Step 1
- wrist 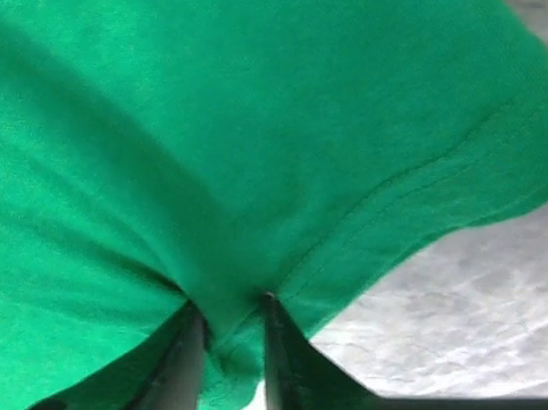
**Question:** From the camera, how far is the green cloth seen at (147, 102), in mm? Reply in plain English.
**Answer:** 107 mm.

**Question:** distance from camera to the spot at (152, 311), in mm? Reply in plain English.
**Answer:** I'd estimate 143 mm.

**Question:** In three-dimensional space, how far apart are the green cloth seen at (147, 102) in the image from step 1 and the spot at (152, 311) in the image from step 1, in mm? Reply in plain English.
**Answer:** Close to 63 mm.

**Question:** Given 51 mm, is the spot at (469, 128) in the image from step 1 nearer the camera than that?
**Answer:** Nope

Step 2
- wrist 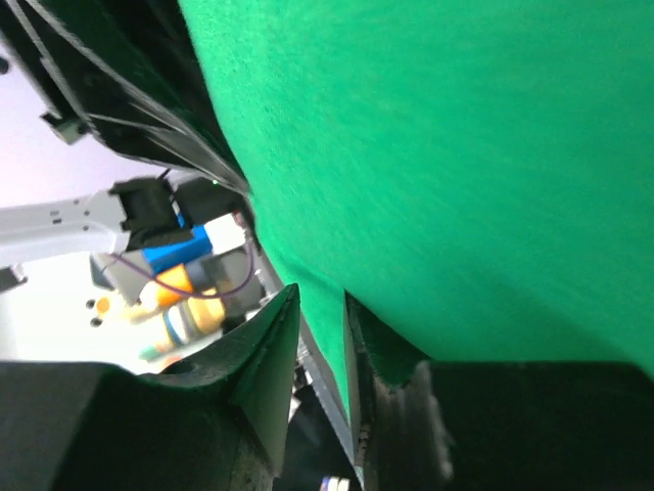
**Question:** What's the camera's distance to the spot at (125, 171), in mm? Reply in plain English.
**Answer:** 796 mm, roughly.

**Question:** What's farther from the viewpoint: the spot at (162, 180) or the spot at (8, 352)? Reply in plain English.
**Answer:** The spot at (8, 352) is deeper.

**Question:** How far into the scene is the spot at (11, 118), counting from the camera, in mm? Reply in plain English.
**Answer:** It's roughly 632 mm from the lens.

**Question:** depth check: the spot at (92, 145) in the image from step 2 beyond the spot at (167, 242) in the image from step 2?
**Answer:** Yep

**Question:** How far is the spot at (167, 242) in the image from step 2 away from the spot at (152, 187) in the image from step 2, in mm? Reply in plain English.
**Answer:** 73 mm or so.

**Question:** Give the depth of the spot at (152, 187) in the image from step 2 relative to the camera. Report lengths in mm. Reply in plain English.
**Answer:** The depth is 512 mm.

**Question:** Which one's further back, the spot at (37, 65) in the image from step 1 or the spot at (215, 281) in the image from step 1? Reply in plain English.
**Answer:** That's the spot at (215, 281) in the image from step 1.

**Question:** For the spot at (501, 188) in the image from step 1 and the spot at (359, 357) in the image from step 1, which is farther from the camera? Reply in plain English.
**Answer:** Probably the spot at (359, 357) in the image from step 1.

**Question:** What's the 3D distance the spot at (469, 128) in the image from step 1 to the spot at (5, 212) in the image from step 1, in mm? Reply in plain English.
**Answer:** Around 105 mm.

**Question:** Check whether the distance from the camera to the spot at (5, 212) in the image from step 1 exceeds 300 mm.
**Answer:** Nope

